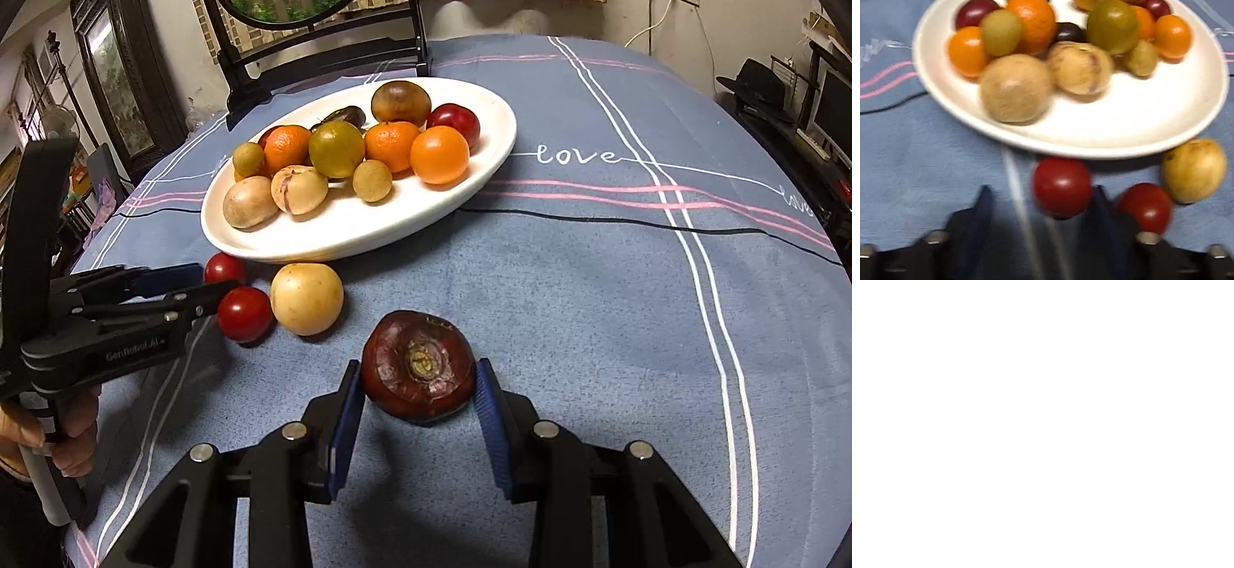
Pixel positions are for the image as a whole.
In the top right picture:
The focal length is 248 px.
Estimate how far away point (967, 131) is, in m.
0.149
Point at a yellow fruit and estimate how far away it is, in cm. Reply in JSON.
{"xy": [1194, 169], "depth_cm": 10.7}
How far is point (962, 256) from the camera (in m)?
0.070
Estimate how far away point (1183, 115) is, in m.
0.149
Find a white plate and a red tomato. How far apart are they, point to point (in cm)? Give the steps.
White plate: pixel (1141, 110), depth ≈ 16.0 cm
Red tomato: pixel (1061, 186), depth ≈ 10.6 cm
Offset in the image plane ≈ 7.1 cm
Depth offset = 16.0 − 10.6 = 5.4 cm
Distance = √(offset in the image plane² + depth offset²) = √(7.1² + 5.4²) = 8.9 cm
